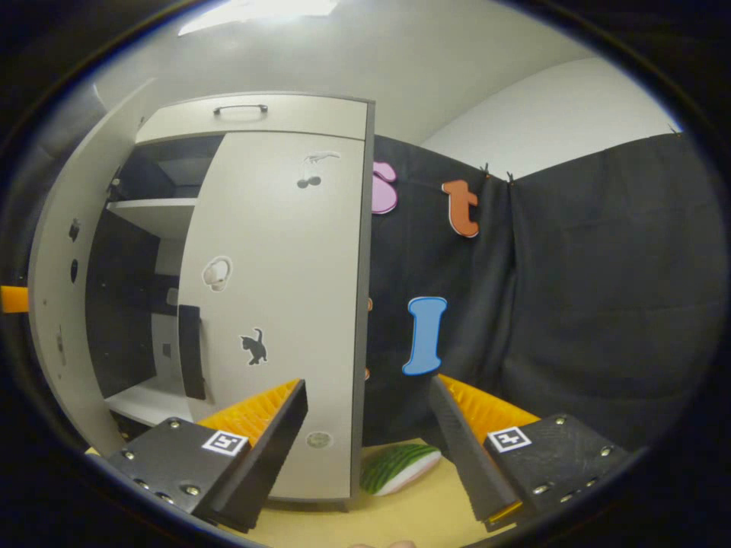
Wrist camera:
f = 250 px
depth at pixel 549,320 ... 28.5 inches
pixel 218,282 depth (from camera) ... 10.8 inches
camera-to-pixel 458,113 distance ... 60.1 inches
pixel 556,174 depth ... 28.8 inches
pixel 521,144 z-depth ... 41.1 inches
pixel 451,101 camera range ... 54.6 inches
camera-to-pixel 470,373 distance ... 32.2 inches
